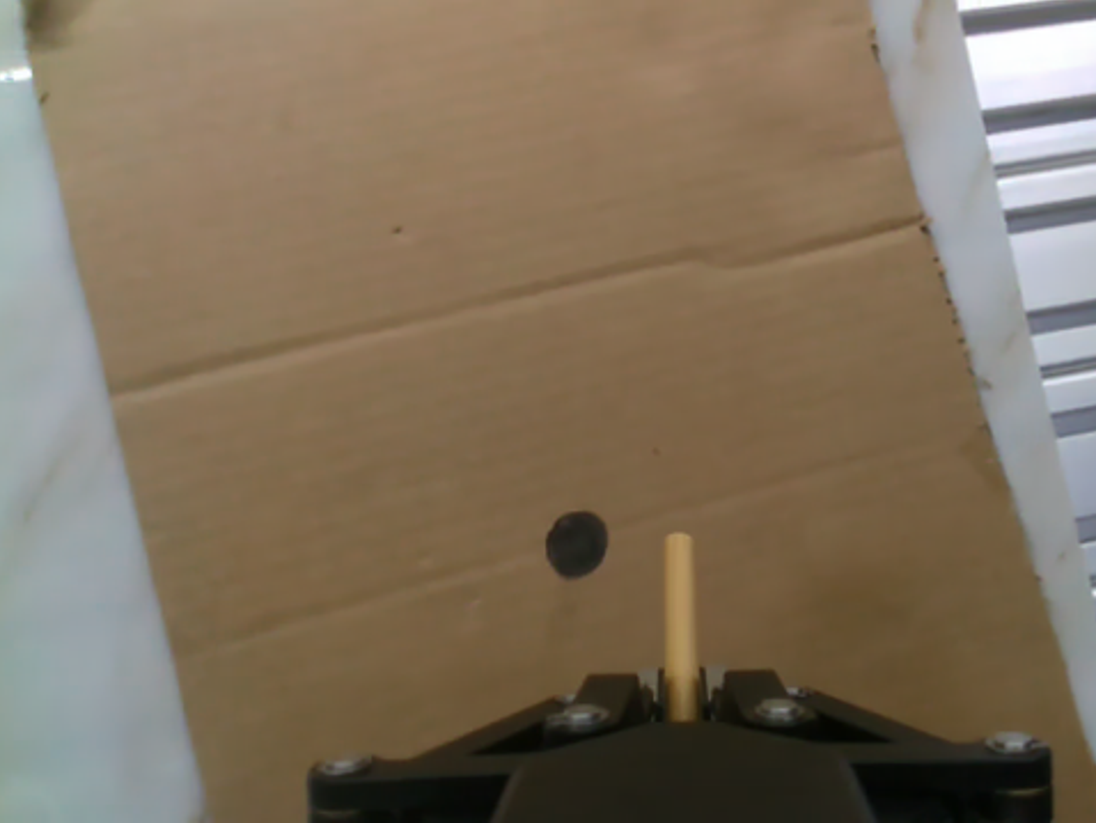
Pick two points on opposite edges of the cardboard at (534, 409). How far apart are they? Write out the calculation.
True span ≈ 29.5 cm
Edge pixels: (116, 410), (978, 408)
Span in the image = √((978 - 116)² + (410 - 408)²) = 862 px
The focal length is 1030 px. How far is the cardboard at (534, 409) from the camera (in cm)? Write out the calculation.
Depth = focal length × true span / span in the image = 1030 × 29.5 / 862 = 35.2 cm
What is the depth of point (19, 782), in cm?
32.8
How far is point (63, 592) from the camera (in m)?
0.335
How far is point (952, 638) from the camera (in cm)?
36.8
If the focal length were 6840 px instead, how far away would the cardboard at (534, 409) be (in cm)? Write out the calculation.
Depth = focal length × true span / span in the image = 6840 × 29.5 / 862 = 234.1 cm
